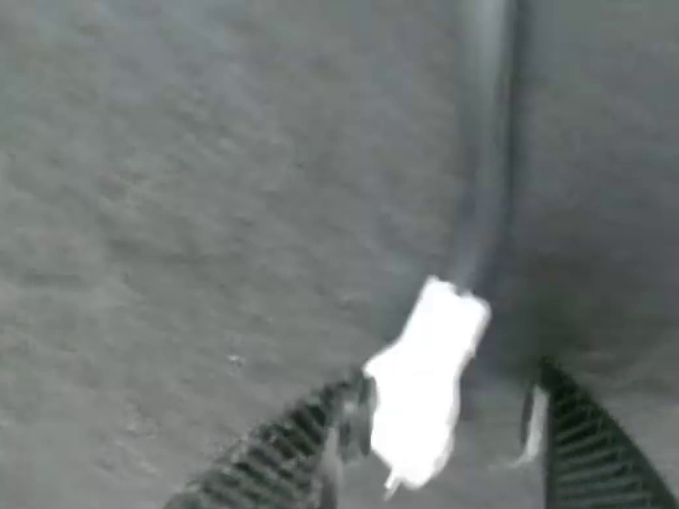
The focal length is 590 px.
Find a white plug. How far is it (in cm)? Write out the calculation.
Position in the image: (417, 372)
Edge pixels: (365, 370), (458, 396)
Size in the image = √((458 - 365)² + (396 - 370)²) = 97 px
True size ≈ 1.9 cm
Distance = focal length × true size / size in the image = 590 × 1.9 / 97 = 11.6 cm
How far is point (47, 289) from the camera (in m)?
0.118
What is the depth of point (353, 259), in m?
0.105
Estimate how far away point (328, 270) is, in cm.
10.7
